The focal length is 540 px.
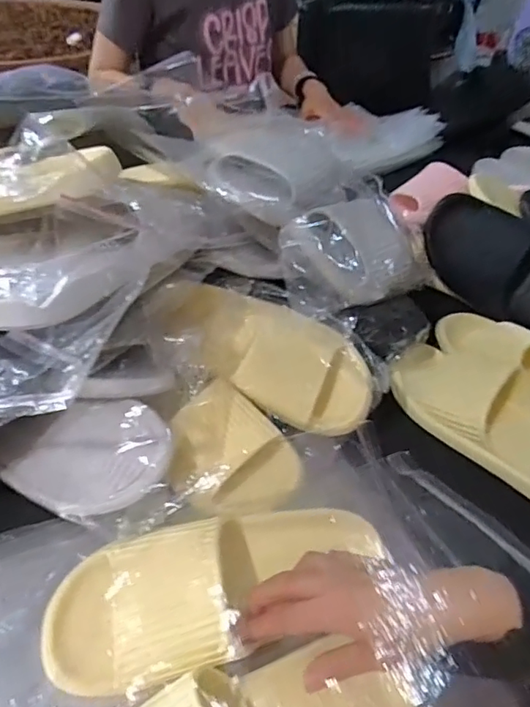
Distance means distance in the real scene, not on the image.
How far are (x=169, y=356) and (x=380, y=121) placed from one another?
36.12 inches

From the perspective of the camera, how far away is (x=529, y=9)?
214.5cm

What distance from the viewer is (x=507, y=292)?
0.723 metres

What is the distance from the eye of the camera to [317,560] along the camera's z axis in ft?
1.318

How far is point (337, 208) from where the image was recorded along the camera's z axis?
22.65 inches

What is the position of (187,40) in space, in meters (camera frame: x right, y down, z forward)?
(-0.174, -0.696, 1.204)

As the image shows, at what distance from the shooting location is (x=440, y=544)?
489mm

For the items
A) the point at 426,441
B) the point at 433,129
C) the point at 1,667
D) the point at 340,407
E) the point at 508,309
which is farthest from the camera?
the point at 433,129

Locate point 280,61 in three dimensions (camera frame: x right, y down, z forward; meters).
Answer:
(0.042, -0.789, 1.459)

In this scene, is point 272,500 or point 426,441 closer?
point 272,500

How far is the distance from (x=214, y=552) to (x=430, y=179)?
692 mm

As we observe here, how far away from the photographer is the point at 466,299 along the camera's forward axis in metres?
0.754

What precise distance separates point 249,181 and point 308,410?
239mm

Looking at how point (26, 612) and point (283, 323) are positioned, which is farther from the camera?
point (283, 323)

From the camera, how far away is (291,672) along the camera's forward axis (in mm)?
370

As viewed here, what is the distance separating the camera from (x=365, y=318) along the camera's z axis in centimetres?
57.8

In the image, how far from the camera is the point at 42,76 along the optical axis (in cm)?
50.3

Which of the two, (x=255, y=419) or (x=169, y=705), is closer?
(x=169, y=705)

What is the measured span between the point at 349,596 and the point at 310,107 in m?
1.234

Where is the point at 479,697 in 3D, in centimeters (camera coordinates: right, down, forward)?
(16.7, 26.8, 42.1)

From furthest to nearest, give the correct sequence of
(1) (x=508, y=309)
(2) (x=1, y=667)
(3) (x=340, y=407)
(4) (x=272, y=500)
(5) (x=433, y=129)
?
1. (5) (x=433, y=129)
2. (1) (x=508, y=309)
3. (3) (x=340, y=407)
4. (4) (x=272, y=500)
5. (2) (x=1, y=667)

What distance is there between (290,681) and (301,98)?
1308 mm

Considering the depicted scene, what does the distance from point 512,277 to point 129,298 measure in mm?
522
